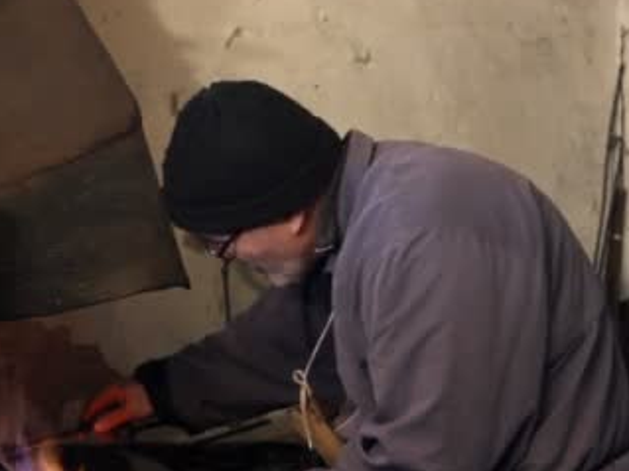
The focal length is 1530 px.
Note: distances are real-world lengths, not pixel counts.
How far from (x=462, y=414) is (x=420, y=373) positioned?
8 cm

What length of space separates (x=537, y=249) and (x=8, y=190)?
3.42ft

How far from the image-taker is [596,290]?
2266 mm

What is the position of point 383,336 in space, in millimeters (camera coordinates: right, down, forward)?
(92, 135, 2058)

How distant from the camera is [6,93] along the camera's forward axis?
2.79 meters

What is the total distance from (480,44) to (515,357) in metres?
1.97

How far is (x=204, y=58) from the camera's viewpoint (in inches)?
139

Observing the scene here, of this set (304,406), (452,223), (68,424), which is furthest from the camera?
(68,424)

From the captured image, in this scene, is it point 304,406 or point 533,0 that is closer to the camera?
point 304,406

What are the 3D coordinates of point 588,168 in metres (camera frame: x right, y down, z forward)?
(0.73, -0.18, 4.09)

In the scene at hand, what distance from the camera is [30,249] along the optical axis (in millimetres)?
2725

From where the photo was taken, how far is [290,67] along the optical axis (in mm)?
3644

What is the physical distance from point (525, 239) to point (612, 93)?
82.6 inches

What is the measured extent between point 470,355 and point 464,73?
1965mm

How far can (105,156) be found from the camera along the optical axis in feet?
9.38

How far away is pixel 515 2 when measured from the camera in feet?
13.0

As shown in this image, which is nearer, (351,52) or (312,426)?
(312,426)

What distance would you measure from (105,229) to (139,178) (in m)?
0.14

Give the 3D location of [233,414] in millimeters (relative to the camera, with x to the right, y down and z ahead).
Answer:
(-156, 346, 2950)

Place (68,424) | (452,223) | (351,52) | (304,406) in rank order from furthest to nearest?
(351,52)
(68,424)
(304,406)
(452,223)

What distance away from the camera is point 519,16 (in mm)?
3969

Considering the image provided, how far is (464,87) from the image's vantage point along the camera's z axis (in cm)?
389

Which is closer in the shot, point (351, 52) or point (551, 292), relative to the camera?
point (551, 292)
